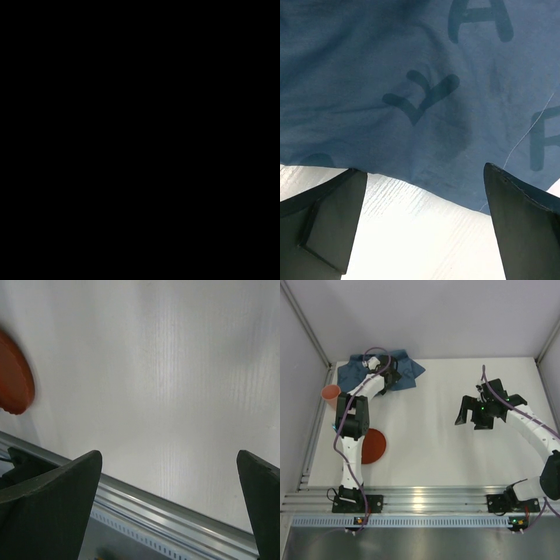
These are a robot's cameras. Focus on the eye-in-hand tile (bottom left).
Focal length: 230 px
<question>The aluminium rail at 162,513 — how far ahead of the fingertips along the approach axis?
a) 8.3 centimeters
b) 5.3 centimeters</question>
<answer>b</answer>
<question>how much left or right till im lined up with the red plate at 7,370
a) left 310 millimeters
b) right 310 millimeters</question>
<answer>a</answer>
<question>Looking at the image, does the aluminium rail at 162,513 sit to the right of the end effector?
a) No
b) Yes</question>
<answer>a</answer>
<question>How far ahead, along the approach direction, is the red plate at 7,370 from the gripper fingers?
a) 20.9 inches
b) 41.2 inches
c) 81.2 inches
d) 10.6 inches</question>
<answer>d</answer>
